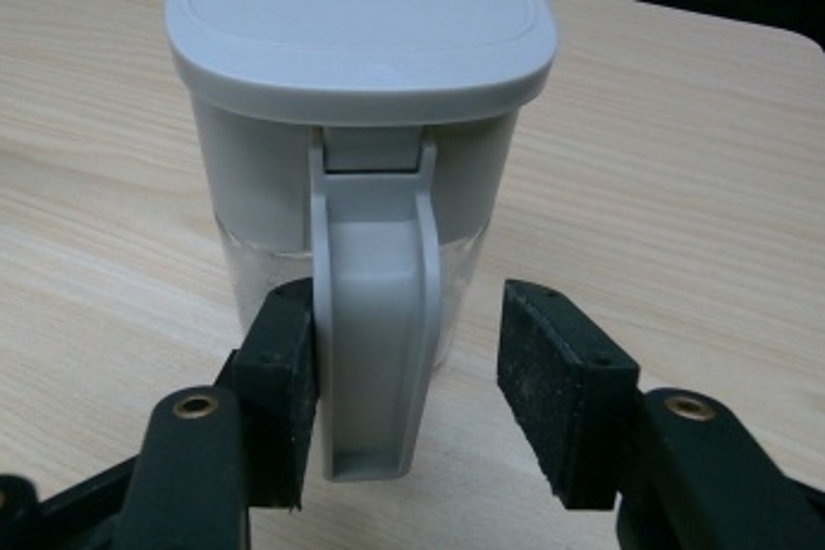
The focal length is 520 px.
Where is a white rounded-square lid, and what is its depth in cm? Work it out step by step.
Position in the image: (324, 63)
Opposite edges: (178, 63), (548, 63)
Apparent size = 548 - 178 = 370 px
Physical size ~ 6.8 cm
Distance = focal length * physical size / apparent size = 520 * 6.8 / 370 = 9.6 cm
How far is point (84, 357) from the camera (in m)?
0.177
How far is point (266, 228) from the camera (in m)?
0.099
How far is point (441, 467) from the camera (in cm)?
16.0
